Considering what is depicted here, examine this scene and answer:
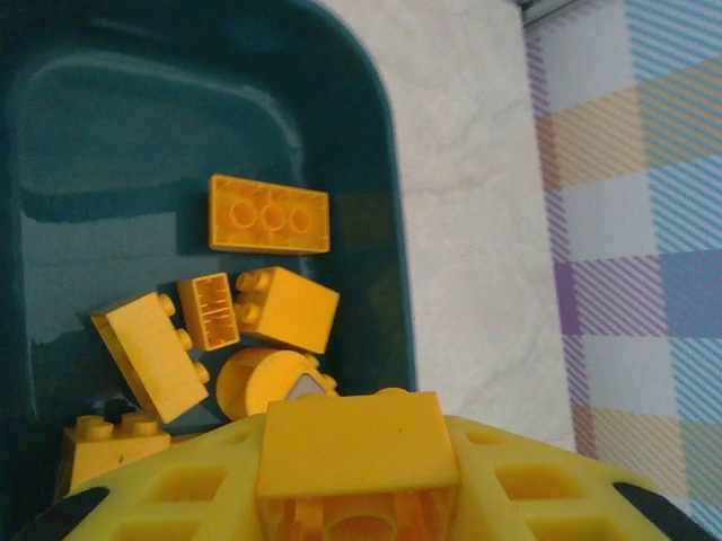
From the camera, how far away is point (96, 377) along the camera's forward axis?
0.18 m

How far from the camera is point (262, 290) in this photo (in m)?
0.20

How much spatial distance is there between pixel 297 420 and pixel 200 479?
0.02 meters

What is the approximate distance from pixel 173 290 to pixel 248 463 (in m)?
0.15

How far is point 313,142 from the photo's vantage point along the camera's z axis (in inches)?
9.65

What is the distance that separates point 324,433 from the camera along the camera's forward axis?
7.5 centimetres

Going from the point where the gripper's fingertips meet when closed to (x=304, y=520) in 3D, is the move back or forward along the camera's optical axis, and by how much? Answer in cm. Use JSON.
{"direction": "back", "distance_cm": 1.8}

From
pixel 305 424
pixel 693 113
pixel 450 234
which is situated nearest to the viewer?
pixel 305 424

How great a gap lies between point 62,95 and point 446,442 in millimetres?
198

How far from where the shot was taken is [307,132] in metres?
0.24

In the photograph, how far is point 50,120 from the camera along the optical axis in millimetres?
175

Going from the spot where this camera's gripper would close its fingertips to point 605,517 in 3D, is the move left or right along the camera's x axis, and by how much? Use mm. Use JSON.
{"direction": "right", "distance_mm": 32}

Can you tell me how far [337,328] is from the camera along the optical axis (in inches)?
9.64

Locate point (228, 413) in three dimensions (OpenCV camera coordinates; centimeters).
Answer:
(-6.0, 6.7, 20.9)

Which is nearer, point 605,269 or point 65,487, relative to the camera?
point 65,487

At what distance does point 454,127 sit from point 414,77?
55 millimetres

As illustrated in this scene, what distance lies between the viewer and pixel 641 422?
491mm

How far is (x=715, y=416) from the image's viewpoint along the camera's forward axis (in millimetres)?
440

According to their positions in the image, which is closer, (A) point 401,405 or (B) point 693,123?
(A) point 401,405

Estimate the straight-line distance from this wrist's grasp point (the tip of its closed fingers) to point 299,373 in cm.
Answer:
11.9

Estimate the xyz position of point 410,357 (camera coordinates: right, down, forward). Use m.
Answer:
(0.027, 0.042, 0.215)

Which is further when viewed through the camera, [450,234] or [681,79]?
[681,79]

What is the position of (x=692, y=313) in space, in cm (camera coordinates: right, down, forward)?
(34.1, 4.2, 44.2)

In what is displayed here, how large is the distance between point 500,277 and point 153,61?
1.014ft

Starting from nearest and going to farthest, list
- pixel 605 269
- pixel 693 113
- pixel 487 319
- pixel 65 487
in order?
1. pixel 65 487
2. pixel 487 319
3. pixel 693 113
4. pixel 605 269

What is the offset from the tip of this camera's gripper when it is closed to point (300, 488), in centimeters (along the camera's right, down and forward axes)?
(-0.9, -0.2, -2.5)
